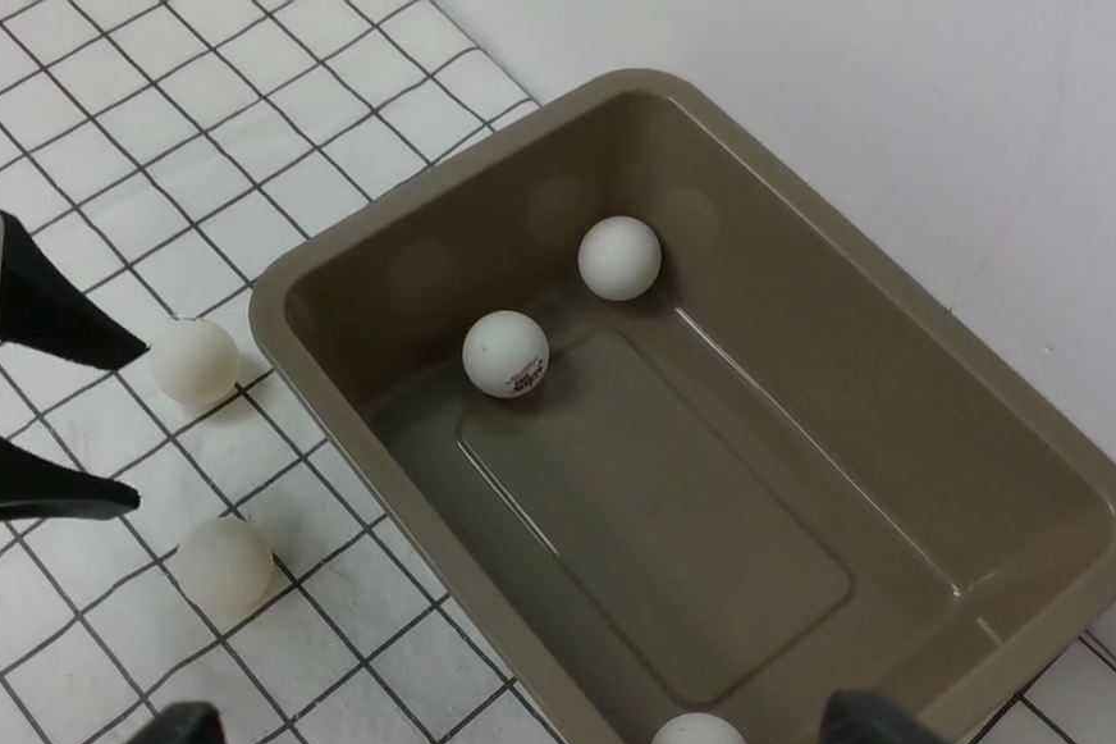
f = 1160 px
The ball at column 618, row 260 is roughly four centimetres across.
